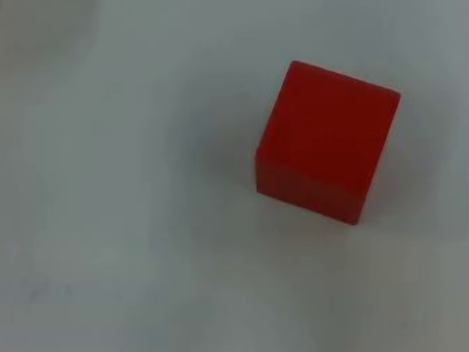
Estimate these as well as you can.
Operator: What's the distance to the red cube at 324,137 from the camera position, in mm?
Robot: 344 millimetres
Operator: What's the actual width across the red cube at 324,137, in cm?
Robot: 4.7 centimetres
